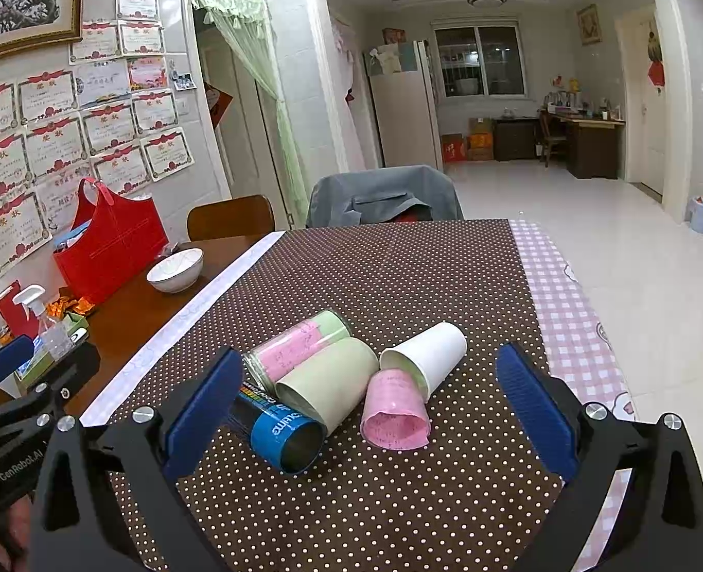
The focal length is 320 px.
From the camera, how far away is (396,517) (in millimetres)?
236

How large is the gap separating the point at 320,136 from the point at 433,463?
96.05 inches

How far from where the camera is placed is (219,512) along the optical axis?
0.253m

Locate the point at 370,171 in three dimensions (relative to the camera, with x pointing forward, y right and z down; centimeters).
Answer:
(104.9, 6.3, -39.5)

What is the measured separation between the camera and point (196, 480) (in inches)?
11.44

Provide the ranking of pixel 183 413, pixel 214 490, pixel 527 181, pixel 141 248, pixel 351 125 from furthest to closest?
pixel 527 181 > pixel 351 125 > pixel 141 248 > pixel 214 490 > pixel 183 413

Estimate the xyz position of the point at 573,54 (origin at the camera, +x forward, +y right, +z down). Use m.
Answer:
(2.927, 3.321, -3.411)

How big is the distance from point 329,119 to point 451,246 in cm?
199.8

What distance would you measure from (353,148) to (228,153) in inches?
42.27

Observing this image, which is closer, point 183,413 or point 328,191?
point 183,413

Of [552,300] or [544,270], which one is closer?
[552,300]

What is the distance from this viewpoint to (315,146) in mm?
2330

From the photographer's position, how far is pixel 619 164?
2.625 meters

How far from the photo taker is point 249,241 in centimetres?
91.5

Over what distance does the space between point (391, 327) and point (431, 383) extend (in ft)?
0.537

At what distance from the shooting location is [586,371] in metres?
0.305

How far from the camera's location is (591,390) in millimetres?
280

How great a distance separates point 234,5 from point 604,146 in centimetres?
395.8

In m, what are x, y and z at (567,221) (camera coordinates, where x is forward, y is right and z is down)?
(2.112, 1.755, -0.493)

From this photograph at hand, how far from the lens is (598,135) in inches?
99.26

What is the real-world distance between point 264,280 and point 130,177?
3.085 ft

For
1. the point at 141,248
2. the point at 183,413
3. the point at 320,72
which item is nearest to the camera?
the point at 183,413

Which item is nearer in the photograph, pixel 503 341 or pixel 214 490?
pixel 214 490
